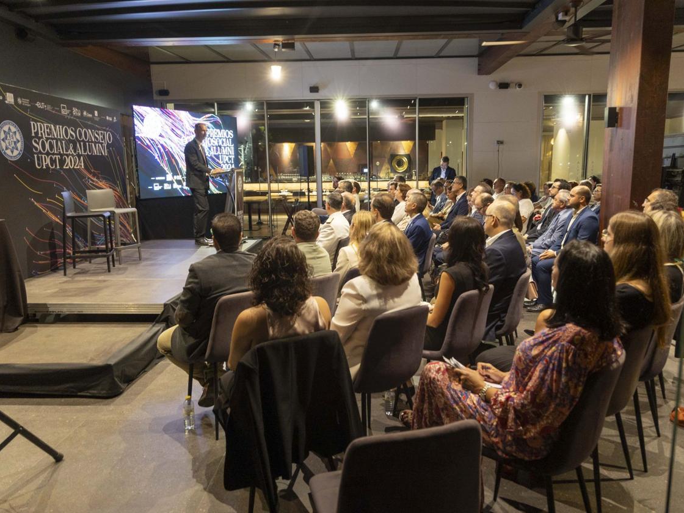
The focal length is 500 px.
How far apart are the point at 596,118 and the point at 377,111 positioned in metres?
4.56

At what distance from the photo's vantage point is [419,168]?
448 inches

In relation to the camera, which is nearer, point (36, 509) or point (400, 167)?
point (36, 509)

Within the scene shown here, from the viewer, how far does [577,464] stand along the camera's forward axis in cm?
178

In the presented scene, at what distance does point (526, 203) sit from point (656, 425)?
14.8ft

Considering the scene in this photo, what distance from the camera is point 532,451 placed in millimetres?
1772

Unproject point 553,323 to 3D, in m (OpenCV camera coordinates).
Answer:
(0.75, 0.24, 1.76)

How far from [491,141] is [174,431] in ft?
30.0

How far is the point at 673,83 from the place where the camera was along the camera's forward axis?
9.93 metres

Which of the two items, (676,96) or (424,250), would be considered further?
(676,96)

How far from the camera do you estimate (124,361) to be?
364cm

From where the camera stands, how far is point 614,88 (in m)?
4.81

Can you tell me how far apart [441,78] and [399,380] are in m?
9.05

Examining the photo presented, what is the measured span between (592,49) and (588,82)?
0.80 meters

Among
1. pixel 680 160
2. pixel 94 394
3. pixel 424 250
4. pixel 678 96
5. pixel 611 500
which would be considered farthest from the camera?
pixel 678 96

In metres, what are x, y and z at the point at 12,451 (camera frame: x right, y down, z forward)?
(-1.85, 1.09, 2.82)

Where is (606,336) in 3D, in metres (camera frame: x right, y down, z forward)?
(0.88, 0.27, 1.66)

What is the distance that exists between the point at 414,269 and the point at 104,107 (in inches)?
268

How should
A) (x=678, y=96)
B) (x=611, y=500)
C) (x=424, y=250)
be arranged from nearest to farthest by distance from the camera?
(x=611, y=500)
(x=424, y=250)
(x=678, y=96)

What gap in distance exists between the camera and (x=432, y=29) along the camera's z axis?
6790 millimetres

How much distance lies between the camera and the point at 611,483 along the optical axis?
2352 millimetres

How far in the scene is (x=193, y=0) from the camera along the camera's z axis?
580 centimetres
